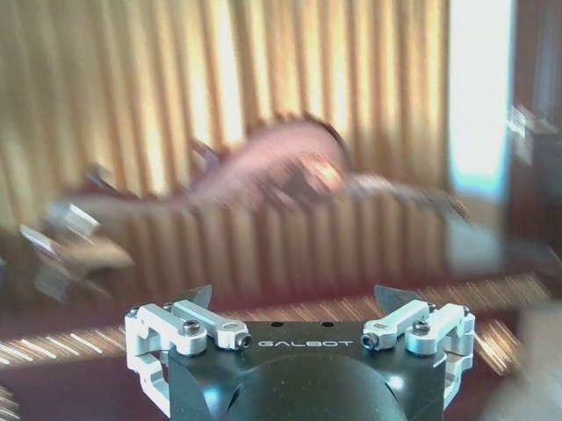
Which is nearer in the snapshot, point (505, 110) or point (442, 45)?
point (505, 110)

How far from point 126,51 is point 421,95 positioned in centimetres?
206.5

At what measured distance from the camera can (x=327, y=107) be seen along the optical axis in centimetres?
245.0

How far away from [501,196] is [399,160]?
3.018ft

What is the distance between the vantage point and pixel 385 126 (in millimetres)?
2513

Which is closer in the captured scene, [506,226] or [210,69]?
[506,226]

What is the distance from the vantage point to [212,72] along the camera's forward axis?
7.520 ft

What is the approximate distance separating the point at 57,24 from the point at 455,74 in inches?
97.94

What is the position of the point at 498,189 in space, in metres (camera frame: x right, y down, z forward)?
(1.134, -0.115, 1.753)

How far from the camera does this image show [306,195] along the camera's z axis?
1.646 meters

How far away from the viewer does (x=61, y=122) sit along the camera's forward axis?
2256mm

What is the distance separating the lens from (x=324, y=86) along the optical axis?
95.25 inches

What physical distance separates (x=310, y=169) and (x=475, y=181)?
102.0cm

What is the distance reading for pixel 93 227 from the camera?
1.600 meters

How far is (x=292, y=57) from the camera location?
2.361 metres

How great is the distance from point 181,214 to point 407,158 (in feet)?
5.735

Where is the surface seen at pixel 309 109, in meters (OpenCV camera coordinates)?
(0.226, -0.729, 2.424)

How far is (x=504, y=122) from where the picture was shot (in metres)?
1.668

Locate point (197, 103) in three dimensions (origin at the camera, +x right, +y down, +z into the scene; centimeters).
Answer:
(-54.2, -73.9, 231.6)

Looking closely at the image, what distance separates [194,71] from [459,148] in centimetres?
176.2
